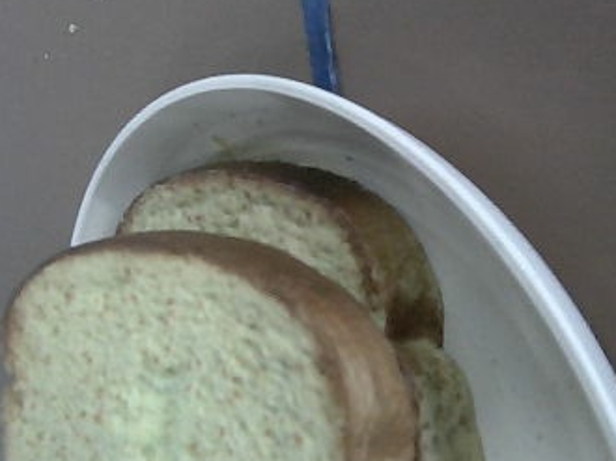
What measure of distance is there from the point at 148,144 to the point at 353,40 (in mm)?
64

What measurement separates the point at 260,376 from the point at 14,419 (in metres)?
0.070

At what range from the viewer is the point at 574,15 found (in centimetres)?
15.9

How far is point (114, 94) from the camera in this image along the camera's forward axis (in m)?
0.284

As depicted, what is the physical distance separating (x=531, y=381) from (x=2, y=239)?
264mm

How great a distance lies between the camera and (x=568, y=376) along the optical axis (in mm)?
172

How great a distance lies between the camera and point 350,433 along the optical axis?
147 millimetres

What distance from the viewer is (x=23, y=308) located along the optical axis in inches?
7.31

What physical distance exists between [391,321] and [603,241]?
44mm

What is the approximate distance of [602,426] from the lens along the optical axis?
0.529ft

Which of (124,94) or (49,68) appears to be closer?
(124,94)

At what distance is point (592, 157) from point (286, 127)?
7.5cm

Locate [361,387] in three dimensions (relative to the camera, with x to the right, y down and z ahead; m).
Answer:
(0.009, 0.027, 0.150)

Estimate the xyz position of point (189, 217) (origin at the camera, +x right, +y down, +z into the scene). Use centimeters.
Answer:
(-2.9, -0.3, 21.1)

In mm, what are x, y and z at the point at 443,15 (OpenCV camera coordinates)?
(29, -45, 180)

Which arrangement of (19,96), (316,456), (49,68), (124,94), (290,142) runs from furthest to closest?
(19,96)
(49,68)
(124,94)
(290,142)
(316,456)

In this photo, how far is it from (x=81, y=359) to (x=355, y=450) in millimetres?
62

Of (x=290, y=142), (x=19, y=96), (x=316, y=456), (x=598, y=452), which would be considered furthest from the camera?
(x=19, y=96)

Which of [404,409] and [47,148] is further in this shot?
[47,148]

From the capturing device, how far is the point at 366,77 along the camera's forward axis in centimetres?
20.0

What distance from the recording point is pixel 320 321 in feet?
0.494

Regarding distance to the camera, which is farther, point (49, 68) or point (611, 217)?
point (49, 68)

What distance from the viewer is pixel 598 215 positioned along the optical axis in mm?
163
